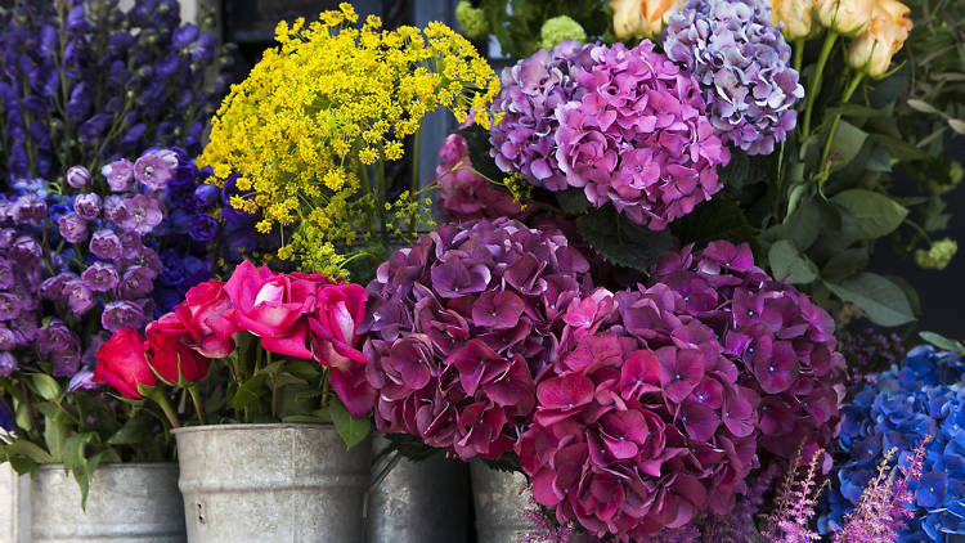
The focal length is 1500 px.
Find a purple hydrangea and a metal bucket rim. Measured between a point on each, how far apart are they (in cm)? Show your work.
Purple hydrangea: pixel (467, 331), depth ≈ 124.4 cm
Metal bucket rim: pixel (252, 427), depth ≈ 134.9 cm
Difference in the image plane ≈ 21.4 cm
Depth difference = 134.9 - 124.4 = 10.5 cm
Distance = √(difference in the image plane² + depth difference²) = √(21.4² + 10.5²) = 23.8 cm
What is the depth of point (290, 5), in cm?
193.6
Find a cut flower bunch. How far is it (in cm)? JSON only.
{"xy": [342, 133], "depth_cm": 138.5}
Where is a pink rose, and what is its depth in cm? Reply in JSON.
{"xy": [272, 308], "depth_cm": 127.2}
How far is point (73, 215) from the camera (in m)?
1.430
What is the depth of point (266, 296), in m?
1.289
